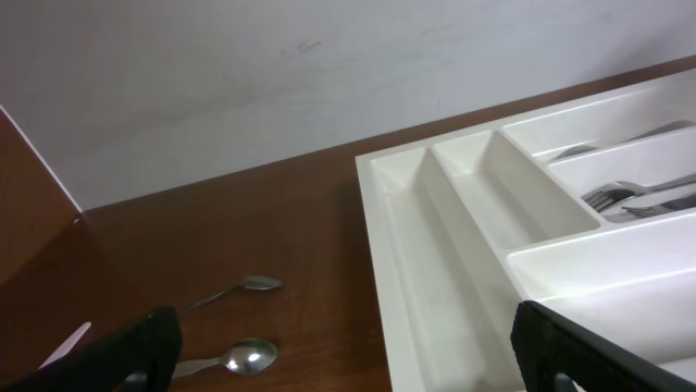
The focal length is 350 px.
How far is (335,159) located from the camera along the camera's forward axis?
569 millimetres

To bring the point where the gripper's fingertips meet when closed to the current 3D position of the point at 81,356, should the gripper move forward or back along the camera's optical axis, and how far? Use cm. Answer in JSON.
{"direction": "back", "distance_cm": 3.0}

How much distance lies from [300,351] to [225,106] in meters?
0.426

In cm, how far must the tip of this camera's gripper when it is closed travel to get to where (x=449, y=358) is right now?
18.8

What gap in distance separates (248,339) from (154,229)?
0.308 m

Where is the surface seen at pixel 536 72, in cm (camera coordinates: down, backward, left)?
(-20.0, -56.5, -30.3)

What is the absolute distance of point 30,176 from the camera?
59.1 centimetres

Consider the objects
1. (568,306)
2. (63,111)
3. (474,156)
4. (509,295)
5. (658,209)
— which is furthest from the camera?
(63,111)

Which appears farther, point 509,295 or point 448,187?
point 448,187

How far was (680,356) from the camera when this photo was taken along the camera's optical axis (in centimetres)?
21.4

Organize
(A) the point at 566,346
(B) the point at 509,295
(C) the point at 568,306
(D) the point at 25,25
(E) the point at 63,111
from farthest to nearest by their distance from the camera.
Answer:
(E) the point at 63,111, (D) the point at 25,25, (C) the point at 568,306, (B) the point at 509,295, (A) the point at 566,346

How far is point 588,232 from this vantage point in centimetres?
25.1

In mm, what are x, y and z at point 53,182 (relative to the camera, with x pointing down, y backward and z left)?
(-26, -631, 534)

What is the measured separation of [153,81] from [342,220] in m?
0.386

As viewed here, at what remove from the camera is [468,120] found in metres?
0.570

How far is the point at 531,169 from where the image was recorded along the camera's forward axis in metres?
0.342

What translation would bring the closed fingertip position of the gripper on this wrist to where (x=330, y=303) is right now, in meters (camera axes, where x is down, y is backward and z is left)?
(0.063, -0.227, 0.016)

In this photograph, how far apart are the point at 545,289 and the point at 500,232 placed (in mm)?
82

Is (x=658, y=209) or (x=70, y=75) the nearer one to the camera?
(x=658, y=209)

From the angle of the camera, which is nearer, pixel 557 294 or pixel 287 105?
pixel 557 294

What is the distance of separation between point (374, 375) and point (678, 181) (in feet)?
1.104

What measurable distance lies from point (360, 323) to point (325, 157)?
13.46 inches

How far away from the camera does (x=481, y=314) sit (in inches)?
10.70

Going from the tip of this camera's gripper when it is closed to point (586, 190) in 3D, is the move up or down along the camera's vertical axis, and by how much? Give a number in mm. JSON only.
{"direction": "up", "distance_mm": 40}

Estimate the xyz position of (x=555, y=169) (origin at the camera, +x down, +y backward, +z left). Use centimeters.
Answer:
(-2.7, -33.9, -19.9)

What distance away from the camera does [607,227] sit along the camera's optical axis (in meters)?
0.252

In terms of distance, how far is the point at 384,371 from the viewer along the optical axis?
255 mm
